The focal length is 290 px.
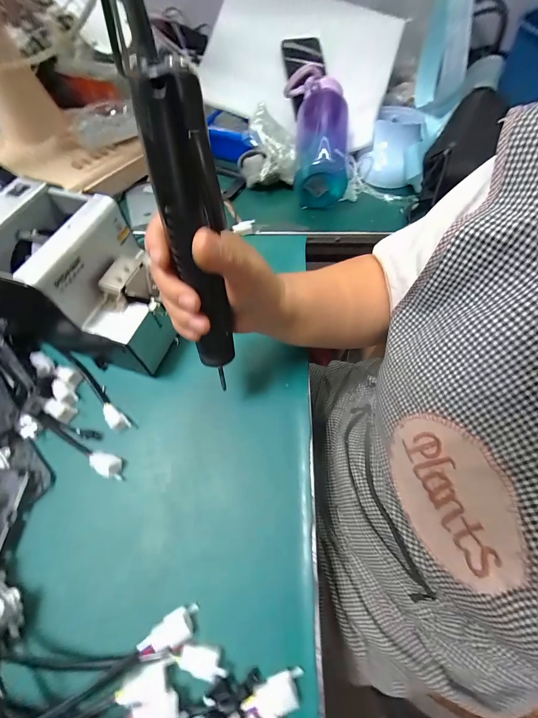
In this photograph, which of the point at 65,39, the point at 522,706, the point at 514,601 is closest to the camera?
the point at 514,601

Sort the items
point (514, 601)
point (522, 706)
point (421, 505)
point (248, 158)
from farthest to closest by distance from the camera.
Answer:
point (248, 158) → point (522, 706) → point (421, 505) → point (514, 601)

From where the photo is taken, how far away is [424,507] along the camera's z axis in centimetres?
23.9

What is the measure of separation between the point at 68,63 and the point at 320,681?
3.174ft

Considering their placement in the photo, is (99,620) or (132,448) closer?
(99,620)

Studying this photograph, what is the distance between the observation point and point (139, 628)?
0.792ft

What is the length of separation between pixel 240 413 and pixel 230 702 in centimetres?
23.1

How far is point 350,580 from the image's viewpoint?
0.36m

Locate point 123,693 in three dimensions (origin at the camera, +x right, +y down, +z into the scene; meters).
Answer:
(-0.108, 0.249, 0.217)

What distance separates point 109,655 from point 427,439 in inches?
12.18

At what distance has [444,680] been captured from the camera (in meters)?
0.31

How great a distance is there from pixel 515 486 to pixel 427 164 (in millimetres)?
511

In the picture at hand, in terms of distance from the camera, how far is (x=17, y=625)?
24.2 cm

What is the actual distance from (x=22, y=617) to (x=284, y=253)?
0.54 meters

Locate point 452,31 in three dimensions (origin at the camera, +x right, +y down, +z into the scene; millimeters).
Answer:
(342, -611, 543)

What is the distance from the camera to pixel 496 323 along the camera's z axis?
207 millimetres

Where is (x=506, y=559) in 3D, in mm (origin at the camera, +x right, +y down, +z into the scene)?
(151, 127, 185)

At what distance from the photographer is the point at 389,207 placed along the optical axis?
509 millimetres

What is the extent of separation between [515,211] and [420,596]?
35.1cm

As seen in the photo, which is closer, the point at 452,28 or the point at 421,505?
the point at 421,505

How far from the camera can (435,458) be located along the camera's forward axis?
0.23 metres

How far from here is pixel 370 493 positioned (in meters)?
0.31
